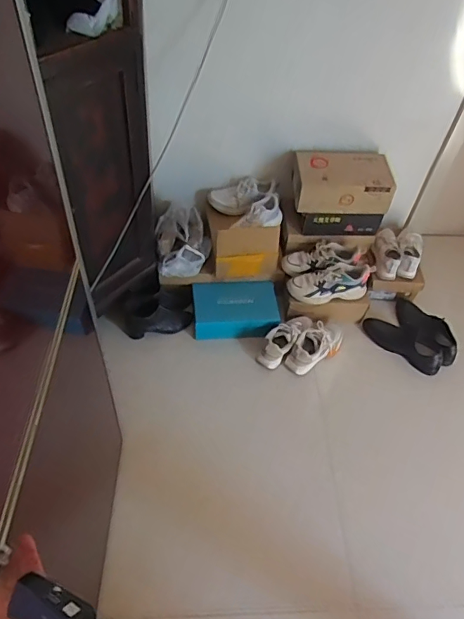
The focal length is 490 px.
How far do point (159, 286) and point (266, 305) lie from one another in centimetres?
38.6

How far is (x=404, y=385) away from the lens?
1.760 metres

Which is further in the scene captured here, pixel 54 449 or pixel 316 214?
pixel 316 214

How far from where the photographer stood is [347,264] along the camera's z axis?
1736 mm

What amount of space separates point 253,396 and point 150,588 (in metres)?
0.649

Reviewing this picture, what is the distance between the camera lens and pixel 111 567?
131.7 cm

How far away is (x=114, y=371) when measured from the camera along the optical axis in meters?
1.625

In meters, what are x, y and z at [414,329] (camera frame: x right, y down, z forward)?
(0.651, 0.071, 1.751)

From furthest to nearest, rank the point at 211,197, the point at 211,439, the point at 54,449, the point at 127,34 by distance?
the point at 211,197
the point at 211,439
the point at 54,449
the point at 127,34

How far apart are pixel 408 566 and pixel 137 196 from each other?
133.2 cm

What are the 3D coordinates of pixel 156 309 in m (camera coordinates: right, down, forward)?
(-0.257, -0.001, 1.664)

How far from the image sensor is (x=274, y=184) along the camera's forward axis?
1.800m

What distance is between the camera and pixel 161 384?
1.658m

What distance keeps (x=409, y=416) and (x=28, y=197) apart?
1.459 m

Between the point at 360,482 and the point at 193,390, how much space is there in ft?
2.019

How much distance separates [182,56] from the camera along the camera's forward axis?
1561 mm

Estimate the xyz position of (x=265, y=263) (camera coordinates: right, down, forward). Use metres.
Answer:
(0.122, -0.165, 1.762)

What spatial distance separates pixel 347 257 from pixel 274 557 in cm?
103.0

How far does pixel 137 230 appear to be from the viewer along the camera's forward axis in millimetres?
1572

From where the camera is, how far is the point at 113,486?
1457 millimetres

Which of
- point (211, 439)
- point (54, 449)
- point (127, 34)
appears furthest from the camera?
point (211, 439)
